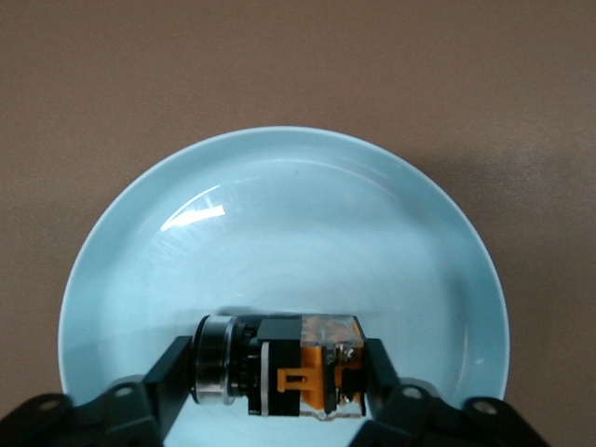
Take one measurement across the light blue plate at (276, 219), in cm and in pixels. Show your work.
Physical size ≈ 16.9 cm
Edges: (75, 264), (493, 266)
Size in the image = √((493 − 75)² + (266 − 264)²) = 418 px
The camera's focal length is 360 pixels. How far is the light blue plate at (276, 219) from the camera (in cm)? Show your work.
Depth = focal length × physical size ÷ size in the image = 360 × 16.9 ÷ 418 = 14.6 cm
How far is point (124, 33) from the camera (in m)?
0.158
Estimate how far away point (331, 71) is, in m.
0.159
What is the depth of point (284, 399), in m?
0.130
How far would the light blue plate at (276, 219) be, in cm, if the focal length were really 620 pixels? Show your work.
Depth = focal length × physical size ÷ size in the image = 620 × 16.9 ÷ 418 = 25.1 cm
